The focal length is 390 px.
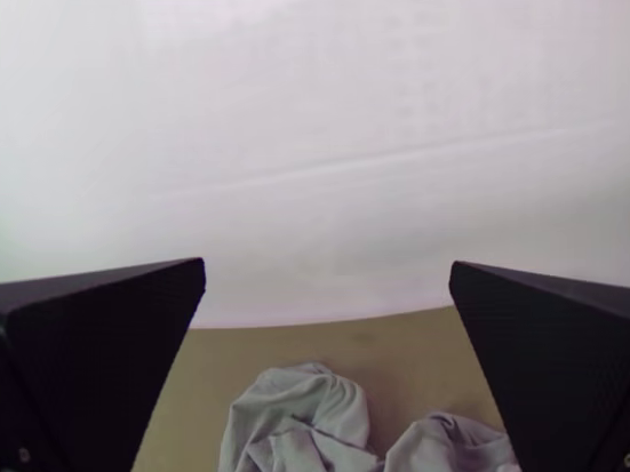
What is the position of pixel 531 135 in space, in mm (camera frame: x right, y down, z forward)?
(293, -127, 461)

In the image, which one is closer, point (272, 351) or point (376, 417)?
point (376, 417)

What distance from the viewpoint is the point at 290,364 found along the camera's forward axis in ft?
1.775

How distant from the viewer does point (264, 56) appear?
43.0 cm

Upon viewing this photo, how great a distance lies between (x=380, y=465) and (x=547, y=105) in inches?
18.80

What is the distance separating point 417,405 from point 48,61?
68.4 cm

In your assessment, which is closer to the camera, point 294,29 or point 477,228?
point 294,29

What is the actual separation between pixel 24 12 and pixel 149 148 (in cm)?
30.6

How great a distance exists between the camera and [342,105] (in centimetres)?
45.7

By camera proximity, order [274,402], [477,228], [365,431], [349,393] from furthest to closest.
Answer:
[477,228] > [274,402] > [349,393] > [365,431]

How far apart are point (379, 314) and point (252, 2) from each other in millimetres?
465

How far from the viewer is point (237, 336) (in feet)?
1.979

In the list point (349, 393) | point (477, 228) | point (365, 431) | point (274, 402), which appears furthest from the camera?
point (477, 228)

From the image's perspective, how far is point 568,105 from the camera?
43.5 centimetres

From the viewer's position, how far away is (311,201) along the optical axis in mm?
527

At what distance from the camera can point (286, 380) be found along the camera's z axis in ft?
1.628

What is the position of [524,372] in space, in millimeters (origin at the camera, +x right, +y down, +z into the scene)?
(43, 30, 71)

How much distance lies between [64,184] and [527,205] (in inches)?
28.30

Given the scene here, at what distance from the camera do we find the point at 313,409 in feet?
1.470

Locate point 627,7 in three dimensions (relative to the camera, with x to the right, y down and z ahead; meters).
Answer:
(0.443, -0.299, 0.348)

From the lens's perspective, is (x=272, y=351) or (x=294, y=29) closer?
(x=294, y=29)

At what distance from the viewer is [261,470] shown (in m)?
0.382

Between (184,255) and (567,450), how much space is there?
58.9 cm
